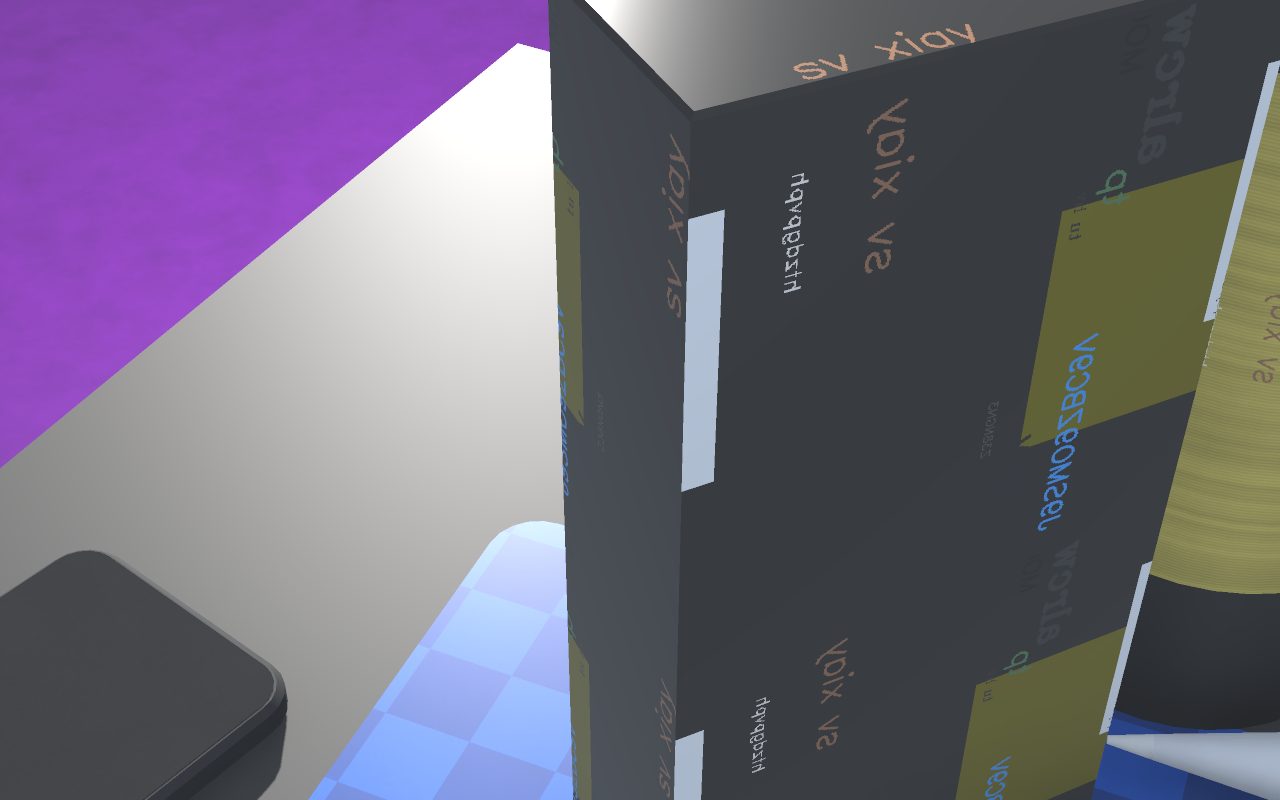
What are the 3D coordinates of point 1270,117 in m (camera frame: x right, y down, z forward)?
(0.100, -0.045, 0.287)

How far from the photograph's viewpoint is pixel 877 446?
24.9 centimetres

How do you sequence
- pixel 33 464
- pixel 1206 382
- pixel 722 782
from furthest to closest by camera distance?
pixel 33 464
pixel 1206 382
pixel 722 782

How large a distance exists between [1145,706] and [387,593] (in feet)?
0.540

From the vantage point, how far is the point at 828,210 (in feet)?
0.718

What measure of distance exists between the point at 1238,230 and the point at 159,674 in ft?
0.749

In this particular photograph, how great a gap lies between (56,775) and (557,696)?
0.101m

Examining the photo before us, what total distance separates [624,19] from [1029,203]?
58mm

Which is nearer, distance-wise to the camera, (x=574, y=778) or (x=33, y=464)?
(x=574, y=778)

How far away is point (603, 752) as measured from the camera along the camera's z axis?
12.08 inches

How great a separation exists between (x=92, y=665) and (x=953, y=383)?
210 millimetres

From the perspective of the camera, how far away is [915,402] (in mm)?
248

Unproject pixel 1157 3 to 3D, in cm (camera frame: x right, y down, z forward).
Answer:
(6.4, -4.9, 22.3)

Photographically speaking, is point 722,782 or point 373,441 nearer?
point 722,782

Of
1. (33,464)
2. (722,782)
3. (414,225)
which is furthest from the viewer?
(414,225)

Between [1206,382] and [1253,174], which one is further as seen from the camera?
[1206,382]

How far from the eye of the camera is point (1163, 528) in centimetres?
34.4

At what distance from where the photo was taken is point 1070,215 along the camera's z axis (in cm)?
23.9

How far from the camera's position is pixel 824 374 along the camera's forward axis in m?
0.236

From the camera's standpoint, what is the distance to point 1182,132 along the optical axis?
0.785 feet

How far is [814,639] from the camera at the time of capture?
0.884 ft

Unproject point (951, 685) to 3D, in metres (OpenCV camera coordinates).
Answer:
(0.051, 0.046, 0.294)

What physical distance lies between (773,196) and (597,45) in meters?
0.029
